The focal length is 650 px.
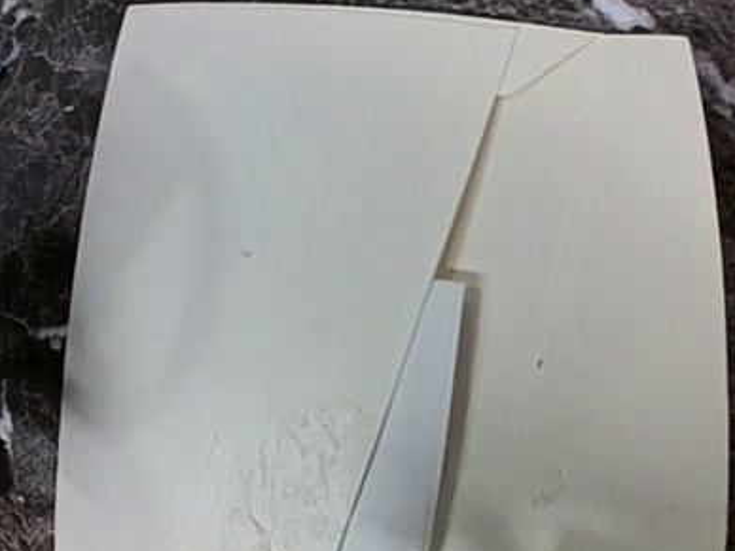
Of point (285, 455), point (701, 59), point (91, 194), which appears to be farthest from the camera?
point (91, 194)

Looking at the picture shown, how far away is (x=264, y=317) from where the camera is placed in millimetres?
130

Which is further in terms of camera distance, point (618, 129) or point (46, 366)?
point (46, 366)

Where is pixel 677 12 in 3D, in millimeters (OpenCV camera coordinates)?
(55, -47, 101)

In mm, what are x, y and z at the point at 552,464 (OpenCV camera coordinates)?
(32, 33, 108)

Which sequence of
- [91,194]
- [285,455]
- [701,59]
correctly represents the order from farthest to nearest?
[91,194], [285,455], [701,59]

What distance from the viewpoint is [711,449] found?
98 mm

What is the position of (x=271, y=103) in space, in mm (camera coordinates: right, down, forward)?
(-20, -36, 130)

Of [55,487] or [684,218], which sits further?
[55,487]

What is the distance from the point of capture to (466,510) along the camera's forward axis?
11.3cm

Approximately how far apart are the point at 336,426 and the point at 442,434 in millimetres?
21

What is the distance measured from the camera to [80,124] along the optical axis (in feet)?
0.499

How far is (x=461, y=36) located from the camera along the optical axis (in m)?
0.115

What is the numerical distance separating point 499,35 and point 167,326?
92 millimetres

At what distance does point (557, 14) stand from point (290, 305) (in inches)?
2.98

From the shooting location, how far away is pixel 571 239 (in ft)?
0.353

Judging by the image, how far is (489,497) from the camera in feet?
0.366

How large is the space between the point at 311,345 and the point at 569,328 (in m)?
0.049

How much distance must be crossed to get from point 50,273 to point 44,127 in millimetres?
40

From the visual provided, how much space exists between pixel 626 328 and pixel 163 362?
3.82 inches

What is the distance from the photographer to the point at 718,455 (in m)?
0.098

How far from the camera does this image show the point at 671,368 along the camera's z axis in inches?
3.98

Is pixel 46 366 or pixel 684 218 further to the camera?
pixel 46 366
